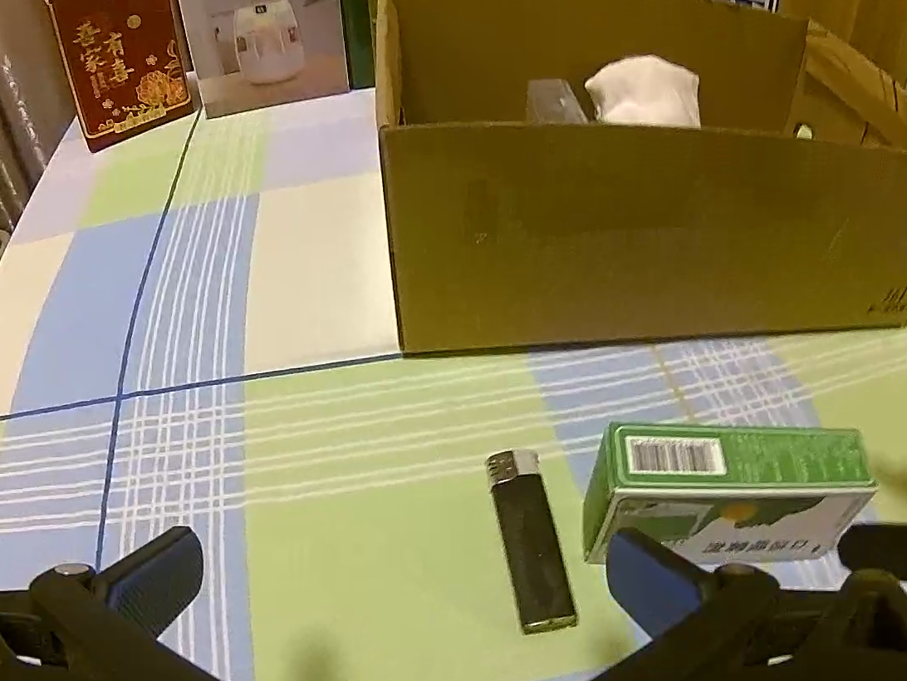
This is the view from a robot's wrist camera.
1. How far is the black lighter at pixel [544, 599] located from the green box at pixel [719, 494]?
3.1 inches
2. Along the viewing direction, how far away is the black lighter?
9.0 inches
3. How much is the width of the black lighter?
0.9 inches
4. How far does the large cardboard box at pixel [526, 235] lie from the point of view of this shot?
10.3 inches
